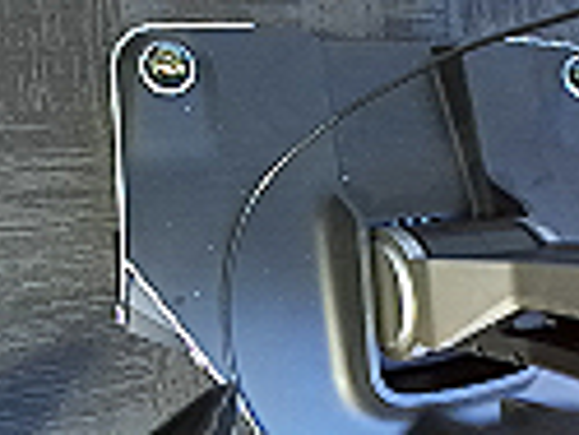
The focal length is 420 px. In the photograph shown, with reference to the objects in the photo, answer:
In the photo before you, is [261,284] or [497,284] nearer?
[497,284]

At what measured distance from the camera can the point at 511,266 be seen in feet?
0.93

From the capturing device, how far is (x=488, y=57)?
0.55 m

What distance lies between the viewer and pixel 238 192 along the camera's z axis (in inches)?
16.56

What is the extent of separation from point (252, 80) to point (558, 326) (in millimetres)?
358

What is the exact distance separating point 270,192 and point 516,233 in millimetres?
244

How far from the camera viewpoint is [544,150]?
544 millimetres

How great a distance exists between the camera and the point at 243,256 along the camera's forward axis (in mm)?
409

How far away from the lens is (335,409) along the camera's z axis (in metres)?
0.40

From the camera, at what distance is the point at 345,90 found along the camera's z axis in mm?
524

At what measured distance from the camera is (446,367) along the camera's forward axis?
0.47 meters

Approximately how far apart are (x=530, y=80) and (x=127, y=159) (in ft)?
1.70

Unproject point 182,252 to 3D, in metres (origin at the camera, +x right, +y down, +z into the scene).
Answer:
(-0.102, 0.033, 0.395)

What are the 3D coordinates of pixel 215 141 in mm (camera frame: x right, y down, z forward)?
(-75, -78, 424)

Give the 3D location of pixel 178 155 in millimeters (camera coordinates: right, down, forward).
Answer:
(-110, -62, 411)

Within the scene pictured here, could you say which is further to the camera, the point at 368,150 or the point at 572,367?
the point at 368,150

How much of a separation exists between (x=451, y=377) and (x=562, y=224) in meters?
0.25

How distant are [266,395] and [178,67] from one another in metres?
0.33

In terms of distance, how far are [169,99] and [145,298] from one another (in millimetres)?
197

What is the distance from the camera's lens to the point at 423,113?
1.791 feet
